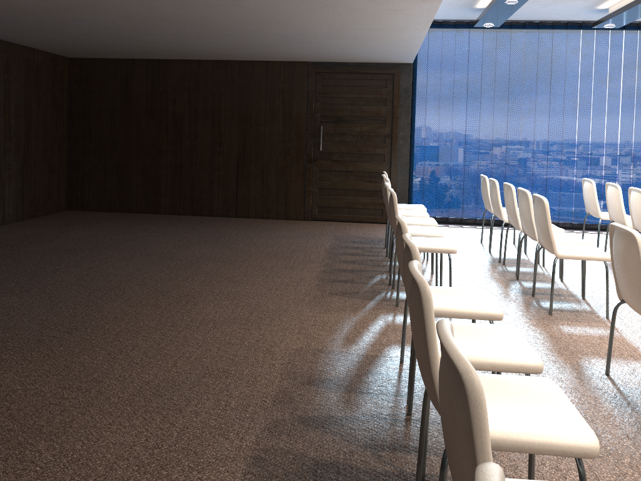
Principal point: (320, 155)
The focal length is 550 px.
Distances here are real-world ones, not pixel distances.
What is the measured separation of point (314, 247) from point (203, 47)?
3.05 m

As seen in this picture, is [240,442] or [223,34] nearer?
[240,442]

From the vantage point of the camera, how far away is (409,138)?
328 inches

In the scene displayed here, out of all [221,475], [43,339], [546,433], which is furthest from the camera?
[43,339]

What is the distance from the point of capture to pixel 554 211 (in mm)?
8362

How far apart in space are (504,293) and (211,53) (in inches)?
204

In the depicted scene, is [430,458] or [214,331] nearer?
[430,458]

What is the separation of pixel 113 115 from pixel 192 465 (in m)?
7.40

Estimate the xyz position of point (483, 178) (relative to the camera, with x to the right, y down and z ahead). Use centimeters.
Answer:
(202, 28, 678)

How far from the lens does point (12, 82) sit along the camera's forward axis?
7458mm

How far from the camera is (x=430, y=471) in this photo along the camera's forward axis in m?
2.17

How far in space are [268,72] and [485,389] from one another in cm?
706

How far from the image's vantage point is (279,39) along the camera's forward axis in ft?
21.5

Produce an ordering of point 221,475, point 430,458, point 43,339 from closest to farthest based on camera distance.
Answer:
point 221,475 → point 430,458 → point 43,339

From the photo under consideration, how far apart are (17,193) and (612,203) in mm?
7591

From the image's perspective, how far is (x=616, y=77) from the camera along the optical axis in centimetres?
821

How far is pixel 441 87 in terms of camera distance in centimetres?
844

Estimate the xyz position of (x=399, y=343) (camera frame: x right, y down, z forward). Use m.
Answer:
(0.51, 1.21, 3.52)

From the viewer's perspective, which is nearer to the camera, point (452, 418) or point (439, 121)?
point (452, 418)

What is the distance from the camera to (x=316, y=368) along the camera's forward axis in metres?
3.10

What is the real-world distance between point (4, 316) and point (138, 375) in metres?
1.49

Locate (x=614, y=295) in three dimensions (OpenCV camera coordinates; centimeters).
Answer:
(257, 122, 480)

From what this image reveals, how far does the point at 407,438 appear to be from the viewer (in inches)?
94.7
